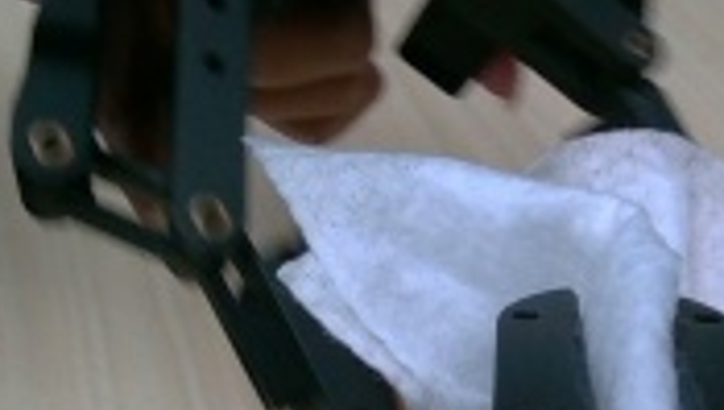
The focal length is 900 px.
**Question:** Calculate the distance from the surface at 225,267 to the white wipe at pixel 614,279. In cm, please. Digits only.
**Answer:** 6.6

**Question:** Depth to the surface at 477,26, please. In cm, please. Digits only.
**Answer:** 18.5

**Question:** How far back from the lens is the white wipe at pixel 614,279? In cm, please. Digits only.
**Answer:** 9.1

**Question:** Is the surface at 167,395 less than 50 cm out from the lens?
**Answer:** Yes

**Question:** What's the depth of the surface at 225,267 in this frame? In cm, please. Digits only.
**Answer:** 13.8

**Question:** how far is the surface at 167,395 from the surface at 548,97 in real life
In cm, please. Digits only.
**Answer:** 18.9

